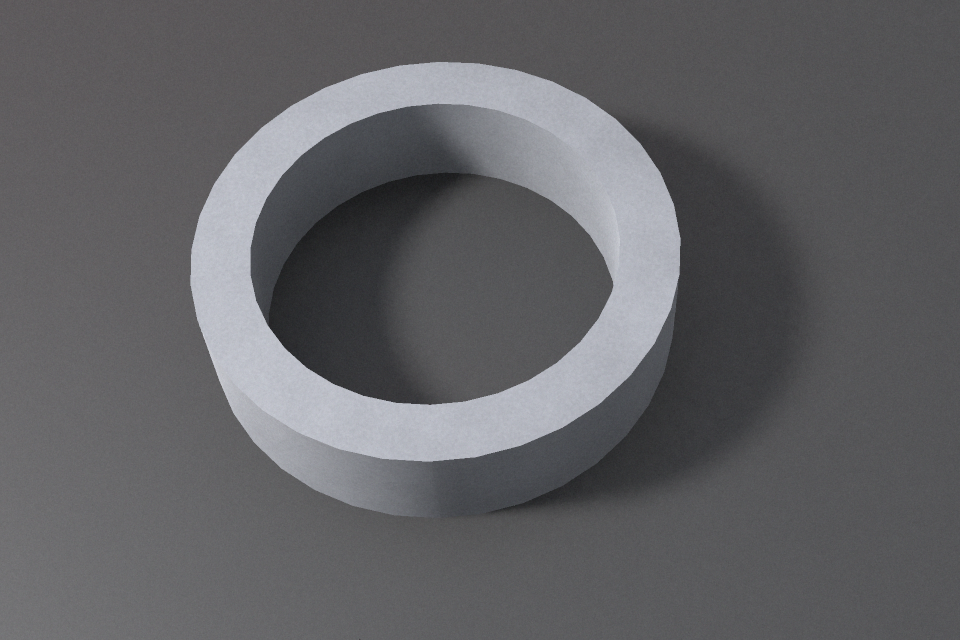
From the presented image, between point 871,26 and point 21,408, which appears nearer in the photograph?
point 21,408

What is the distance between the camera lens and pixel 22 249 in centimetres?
35.0

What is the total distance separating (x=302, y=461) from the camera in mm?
304

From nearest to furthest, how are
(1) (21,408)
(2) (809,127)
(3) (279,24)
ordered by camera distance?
1. (1) (21,408)
2. (2) (809,127)
3. (3) (279,24)

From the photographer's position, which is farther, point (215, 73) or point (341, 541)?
point (215, 73)

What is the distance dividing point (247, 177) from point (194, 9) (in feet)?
0.267

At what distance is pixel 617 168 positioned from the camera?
1.065ft

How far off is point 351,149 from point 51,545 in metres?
0.106

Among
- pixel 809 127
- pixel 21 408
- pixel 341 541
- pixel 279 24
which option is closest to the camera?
pixel 341 541

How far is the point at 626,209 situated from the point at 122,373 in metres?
0.113

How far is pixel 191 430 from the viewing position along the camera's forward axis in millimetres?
322

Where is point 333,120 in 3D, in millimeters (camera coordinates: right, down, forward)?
(-32, -43, 336)

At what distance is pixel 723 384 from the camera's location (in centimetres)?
32.3

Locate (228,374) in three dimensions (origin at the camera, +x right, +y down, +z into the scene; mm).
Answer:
(-49, 11, 301)

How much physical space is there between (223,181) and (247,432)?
2.11 inches

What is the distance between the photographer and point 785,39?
0.375 m

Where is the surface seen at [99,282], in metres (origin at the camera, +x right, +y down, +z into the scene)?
(-0.085, -0.008, 0.344)

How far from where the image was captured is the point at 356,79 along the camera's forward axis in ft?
1.121

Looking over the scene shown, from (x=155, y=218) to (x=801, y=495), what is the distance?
0.157 meters

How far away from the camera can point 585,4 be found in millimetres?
384

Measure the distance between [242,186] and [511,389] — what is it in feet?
0.251

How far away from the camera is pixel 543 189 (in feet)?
1.147

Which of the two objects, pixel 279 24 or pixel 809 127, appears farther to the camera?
pixel 279 24
